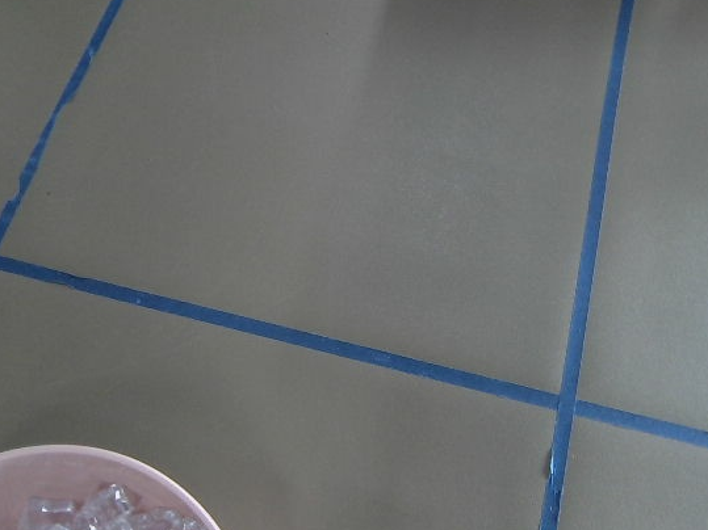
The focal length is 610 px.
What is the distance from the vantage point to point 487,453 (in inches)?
14.72

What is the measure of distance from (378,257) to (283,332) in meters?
0.083

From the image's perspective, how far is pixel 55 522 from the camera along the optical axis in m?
0.328

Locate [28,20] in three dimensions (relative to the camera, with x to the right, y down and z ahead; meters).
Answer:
(-0.261, -0.196, 0.495)

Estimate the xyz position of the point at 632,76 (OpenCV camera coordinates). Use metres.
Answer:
(0.216, -0.146, 0.467)

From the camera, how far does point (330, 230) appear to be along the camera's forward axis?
1.400 feet

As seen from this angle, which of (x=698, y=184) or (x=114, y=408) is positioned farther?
(x=698, y=184)

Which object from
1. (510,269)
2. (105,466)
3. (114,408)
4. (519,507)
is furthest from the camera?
(510,269)

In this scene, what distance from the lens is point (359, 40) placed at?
48.3cm

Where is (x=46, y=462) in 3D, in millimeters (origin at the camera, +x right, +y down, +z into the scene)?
(-150, 97, 300)

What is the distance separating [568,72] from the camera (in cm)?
46.9

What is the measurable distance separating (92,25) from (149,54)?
56 millimetres

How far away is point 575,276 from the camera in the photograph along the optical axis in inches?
16.20

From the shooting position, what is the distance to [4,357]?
1.315 feet

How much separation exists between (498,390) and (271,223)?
19.1cm

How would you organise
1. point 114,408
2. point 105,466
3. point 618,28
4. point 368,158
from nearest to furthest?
point 105,466 → point 114,408 → point 368,158 → point 618,28

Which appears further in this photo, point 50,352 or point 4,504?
point 50,352

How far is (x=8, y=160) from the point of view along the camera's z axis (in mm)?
451

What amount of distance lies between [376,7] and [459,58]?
82 millimetres

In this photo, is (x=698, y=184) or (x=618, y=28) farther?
(x=618, y=28)

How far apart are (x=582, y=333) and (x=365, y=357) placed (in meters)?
0.145

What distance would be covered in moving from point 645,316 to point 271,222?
0.263 metres

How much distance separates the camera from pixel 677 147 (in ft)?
1.457
